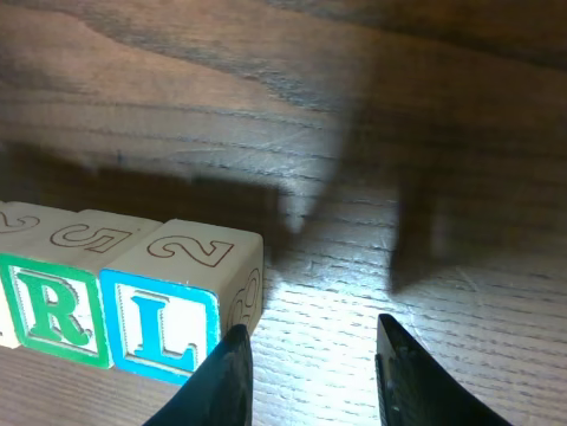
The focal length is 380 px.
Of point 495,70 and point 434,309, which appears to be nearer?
point 495,70

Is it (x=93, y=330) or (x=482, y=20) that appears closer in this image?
(x=482, y=20)

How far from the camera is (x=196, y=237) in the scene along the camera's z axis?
10.5 cm

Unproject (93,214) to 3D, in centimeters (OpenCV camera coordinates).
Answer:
(-5.8, 0.1, 11.9)

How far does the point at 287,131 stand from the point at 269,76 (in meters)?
0.01

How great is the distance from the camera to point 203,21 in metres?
0.09

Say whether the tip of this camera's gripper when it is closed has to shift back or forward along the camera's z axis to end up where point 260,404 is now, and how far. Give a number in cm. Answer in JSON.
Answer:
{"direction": "forward", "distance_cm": 3.9}

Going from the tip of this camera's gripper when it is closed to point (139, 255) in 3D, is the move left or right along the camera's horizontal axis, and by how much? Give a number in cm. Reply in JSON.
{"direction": "left", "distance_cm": 3.9}

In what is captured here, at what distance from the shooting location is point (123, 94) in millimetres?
105

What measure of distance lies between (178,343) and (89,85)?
0.07 m

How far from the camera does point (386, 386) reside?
8.3 cm

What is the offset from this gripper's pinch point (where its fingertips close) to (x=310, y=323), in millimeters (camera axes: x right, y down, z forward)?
(4, -1, 20)

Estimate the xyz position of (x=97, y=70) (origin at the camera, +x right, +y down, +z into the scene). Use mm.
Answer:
(-50, -38, 105)

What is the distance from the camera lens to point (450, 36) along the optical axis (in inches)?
3.10

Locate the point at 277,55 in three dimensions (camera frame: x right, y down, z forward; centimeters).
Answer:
(-0.1, -3.7, 9.0)

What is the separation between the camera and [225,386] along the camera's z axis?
2.76 inches

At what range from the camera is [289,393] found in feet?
0.42

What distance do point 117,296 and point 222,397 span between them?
3.8 cm

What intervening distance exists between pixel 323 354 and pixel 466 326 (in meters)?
0.04

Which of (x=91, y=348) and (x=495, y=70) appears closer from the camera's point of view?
(x=495, y=70)

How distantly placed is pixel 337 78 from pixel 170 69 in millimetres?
43

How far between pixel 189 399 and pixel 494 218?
76 millimetres

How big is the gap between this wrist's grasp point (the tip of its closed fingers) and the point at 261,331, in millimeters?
29

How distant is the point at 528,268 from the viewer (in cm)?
9.1

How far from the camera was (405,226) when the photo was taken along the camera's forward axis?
3.78 inches
